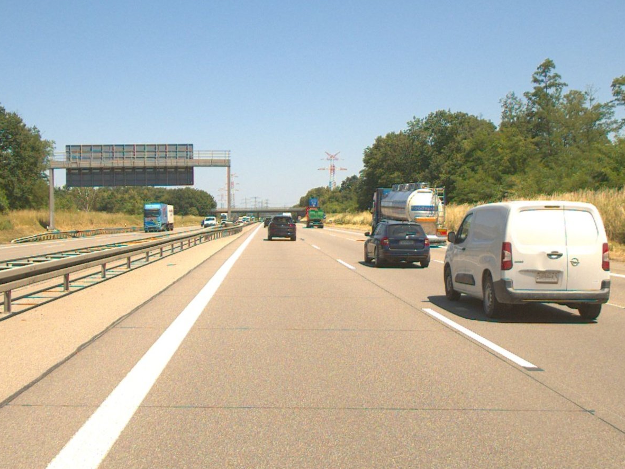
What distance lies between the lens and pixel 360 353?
32.5ft

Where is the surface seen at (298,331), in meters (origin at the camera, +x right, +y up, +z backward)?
(-0.20, -1.27, -11.80)

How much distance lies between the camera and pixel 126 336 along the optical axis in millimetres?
11020

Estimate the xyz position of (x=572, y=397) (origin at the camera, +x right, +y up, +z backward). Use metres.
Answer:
(2.29, -1.37, -7.65)

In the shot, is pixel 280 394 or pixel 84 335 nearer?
pixel 280 394

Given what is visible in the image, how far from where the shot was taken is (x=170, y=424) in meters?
6.38

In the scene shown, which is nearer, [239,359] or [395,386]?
[395,386]

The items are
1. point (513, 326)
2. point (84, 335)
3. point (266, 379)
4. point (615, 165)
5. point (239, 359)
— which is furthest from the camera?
point (615, 165)

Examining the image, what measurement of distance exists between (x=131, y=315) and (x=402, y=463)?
338 inches

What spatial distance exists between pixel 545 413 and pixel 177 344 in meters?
4.98

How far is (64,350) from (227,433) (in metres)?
4.37

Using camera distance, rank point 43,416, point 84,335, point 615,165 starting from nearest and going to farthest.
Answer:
point 43,416 < point 84,335 < point 615,165

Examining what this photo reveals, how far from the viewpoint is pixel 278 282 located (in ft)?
68.0

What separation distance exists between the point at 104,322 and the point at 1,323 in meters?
1.47

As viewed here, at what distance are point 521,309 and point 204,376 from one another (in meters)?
5.58

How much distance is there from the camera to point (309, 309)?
14578 millimetres

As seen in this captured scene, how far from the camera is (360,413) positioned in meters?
6.87

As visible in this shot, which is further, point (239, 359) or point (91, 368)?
point (239, 359)

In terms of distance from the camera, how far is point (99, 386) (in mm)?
7807

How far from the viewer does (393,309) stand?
14.8m

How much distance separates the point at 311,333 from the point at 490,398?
434cm

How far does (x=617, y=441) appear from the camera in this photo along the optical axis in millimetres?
6187

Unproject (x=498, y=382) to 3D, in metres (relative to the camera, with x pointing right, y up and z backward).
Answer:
(1.77, -1.35, -8.23)
